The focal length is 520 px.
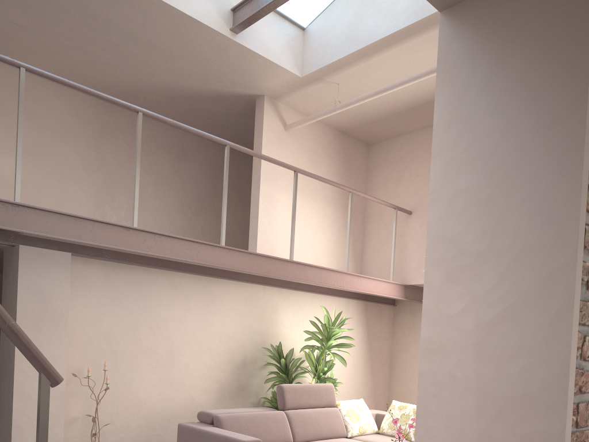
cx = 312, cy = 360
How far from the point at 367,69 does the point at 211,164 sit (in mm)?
3010

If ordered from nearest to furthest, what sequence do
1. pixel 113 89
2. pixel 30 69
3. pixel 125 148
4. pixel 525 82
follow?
pixel 525 82 → pixel 30 69 → pixel 113 89 → pixel 125 148

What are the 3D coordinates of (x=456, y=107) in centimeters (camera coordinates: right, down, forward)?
(37, -65, 134)

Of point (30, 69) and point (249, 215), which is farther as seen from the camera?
point (249, 215)

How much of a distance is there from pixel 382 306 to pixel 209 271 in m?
3.03

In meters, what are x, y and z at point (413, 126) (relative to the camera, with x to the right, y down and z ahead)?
(1.31, -3.02, 6.73)

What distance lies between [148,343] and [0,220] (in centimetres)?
184

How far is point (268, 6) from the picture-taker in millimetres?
4610

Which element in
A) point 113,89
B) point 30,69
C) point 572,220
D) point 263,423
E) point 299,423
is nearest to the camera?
point 572,220

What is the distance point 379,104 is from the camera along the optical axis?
6190mm

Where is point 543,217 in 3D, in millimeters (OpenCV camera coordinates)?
(521, -321, 1173)

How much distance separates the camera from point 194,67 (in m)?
5.57

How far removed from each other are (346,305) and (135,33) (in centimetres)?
388

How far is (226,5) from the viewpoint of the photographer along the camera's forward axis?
4964 mm

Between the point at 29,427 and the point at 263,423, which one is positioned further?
the point at 263,423

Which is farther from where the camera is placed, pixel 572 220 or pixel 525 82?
pixel 525 82

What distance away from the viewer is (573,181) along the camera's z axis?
3.71ft

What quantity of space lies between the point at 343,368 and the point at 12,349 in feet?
13.6

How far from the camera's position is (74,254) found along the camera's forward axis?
458 cm

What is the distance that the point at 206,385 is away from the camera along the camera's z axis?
5655 millimetres

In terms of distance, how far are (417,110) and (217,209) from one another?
315 centimetres

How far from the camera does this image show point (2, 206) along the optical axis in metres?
3.59

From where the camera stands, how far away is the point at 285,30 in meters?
5.47
